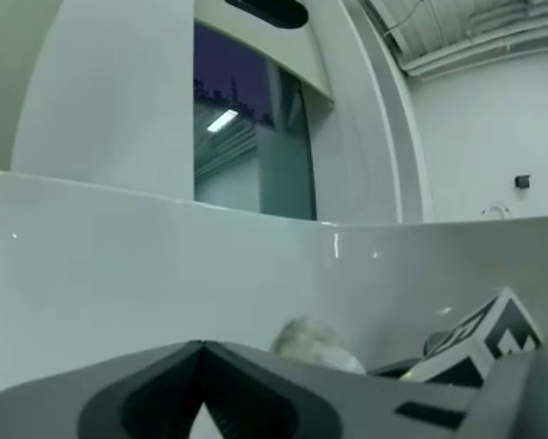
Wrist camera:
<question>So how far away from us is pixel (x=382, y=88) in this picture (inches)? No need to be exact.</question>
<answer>Pixel (x=382, y=88) sits about 64 in away.</answer>
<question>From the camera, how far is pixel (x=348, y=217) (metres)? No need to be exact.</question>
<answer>Looks like 0.96 m.</answer>
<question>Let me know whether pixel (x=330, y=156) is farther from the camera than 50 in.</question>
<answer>no</answer>
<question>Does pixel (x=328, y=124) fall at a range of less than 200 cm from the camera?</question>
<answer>yes</answer>
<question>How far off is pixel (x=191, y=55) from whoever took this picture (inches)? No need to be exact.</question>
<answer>That's 11 in.</answer>
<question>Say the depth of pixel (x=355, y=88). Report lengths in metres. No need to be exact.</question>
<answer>About 0.95 m.</answer>
